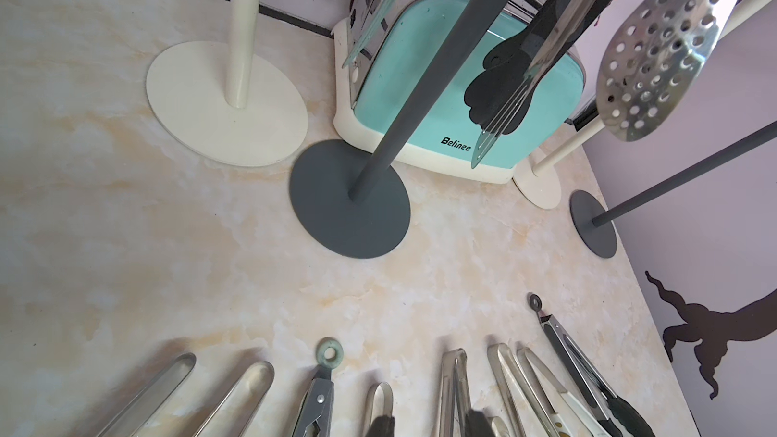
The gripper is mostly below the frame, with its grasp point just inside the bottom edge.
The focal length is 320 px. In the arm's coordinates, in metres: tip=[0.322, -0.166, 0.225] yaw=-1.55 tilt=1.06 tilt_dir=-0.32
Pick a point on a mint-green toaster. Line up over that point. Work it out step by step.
Mint-green toaster: pixel (376, 83)
Where the gripper would land: (292, 435)
Gap right in the image ≈ 0.008 m
Gap up in the image ≈ 0.288 m
Image right, in the arm's axes = (cos(yaw), sin(yaw)) = (cos(-1.55), sin(-1.55)) = (0.021, -1.000)
Image up, in the arm's axes = (-sin(yaw), cos(yaw)) = (1.000, 0.021)
Move = gap right * image right + gap up * image up = 0.008 * (0.021, -1.000) + 0.288 * (1.000, 0.021) = (0.288, -0.002) m
Target = tip + move = (0.322, -0.166) + (0.288, -0.002) = (0.610, -0.168) m
Length of the move = sqrt(0.288^2 + (-0.002)^2) = 0.288 m
Lined up already (within 0.02 m)? 0.288 >= 0.02, so no
